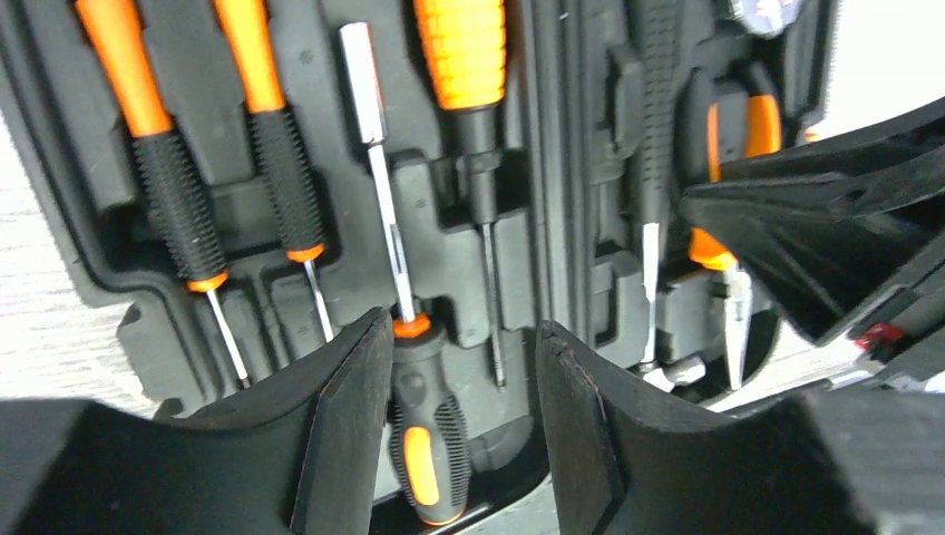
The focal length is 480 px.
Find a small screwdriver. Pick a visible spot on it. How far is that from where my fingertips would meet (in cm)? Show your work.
Where the fingertips would meet: pixel (462, 327), depth ≈ 14.9 cm
Small screwdriver: pixel (280, 156), depth ≈ 14.2 cm
Forward = object depth - fingertip depth = 14.2 - 14.9 = -0.7 cm
Right of the fingertips ≈ -5.4 cm
Down from the fingertips ≈ -5.1 cm
Total distance = √(forward² + right² + down²) = √((-0.7)² + (-5.4)² + (-5.1)²) = 7.5 cm
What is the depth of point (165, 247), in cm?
14.1
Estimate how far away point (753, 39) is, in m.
0.220
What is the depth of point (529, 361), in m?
0.218
